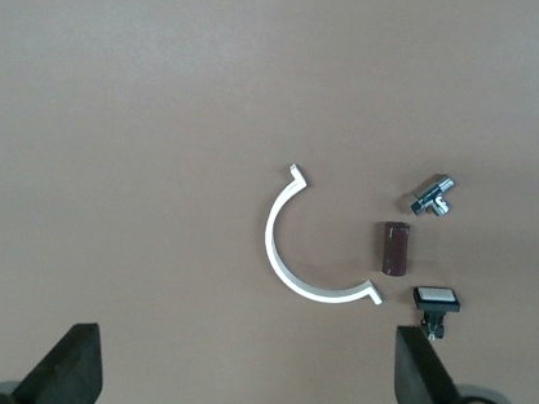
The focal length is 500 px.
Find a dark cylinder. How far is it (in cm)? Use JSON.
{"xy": [397, 231], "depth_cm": 59.8}
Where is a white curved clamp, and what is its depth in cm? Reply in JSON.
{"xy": [366, 289], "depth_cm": 61.8}
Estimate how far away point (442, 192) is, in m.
0.594
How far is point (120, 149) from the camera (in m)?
0.634
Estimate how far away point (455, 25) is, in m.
0.582
